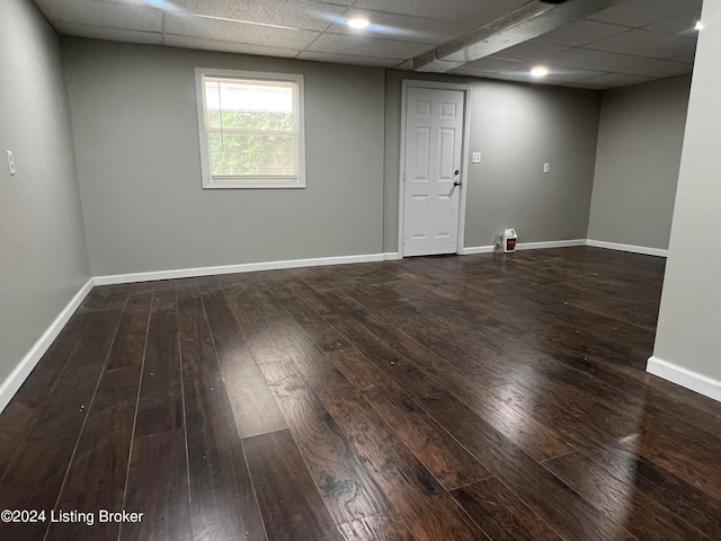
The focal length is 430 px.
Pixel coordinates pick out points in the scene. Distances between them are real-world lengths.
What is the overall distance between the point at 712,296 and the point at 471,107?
4079 millimetres

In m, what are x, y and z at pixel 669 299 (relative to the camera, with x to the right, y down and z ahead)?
(1.62, 0.15, 2.26)

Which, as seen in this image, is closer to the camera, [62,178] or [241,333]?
[241,333]

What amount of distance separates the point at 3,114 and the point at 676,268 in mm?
3641

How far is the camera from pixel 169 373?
2340mm

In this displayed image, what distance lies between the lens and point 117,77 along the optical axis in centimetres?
394

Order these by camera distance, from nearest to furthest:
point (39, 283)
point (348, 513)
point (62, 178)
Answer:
point (348, 513)
point (39, 283)
point (62, 178)

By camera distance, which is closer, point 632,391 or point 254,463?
point 254,463

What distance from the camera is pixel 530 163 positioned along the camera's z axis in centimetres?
607

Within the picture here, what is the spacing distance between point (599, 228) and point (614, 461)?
5742 millimetres

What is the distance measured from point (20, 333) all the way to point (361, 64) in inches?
157

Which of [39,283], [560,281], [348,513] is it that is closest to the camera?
[348,513]

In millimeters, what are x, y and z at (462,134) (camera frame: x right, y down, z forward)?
(1313, -1748, 5555)

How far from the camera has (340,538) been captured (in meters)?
1.27

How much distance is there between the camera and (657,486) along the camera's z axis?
4.89 feet

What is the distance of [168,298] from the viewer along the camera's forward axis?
374cm

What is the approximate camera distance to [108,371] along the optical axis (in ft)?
7.79

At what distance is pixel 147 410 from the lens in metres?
1.97

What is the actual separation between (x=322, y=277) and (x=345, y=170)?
1.33 meters

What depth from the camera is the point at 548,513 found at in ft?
4.48

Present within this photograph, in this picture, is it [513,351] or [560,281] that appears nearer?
[513,351]

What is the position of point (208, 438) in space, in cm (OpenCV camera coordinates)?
(-62, 69, 176)

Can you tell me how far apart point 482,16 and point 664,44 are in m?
1.98
